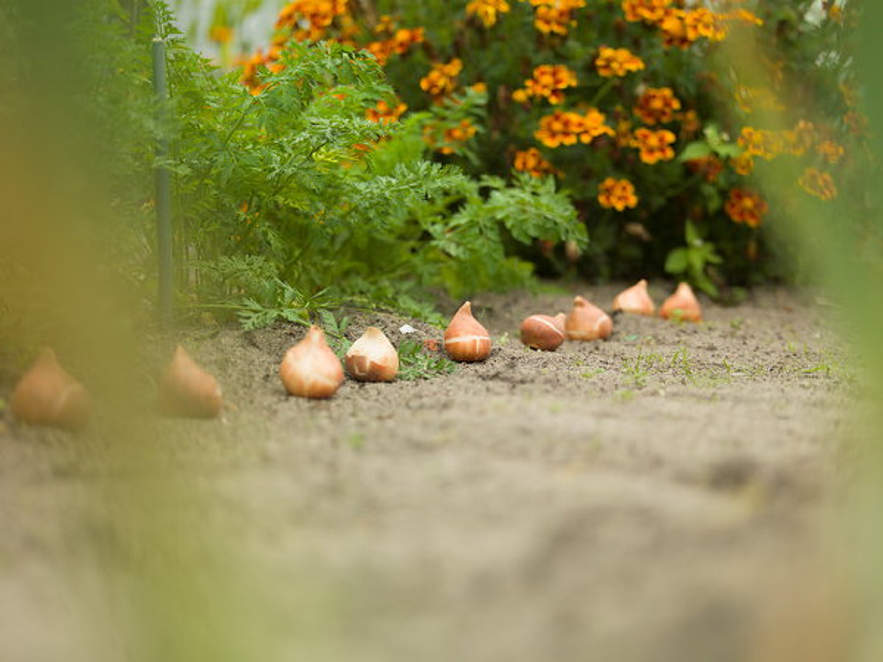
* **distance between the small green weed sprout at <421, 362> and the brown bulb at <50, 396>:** 0.269 m
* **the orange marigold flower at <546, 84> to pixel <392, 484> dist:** 0.596 m
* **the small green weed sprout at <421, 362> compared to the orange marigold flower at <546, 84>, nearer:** The small green weed sprout
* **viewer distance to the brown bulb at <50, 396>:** 0.779 m
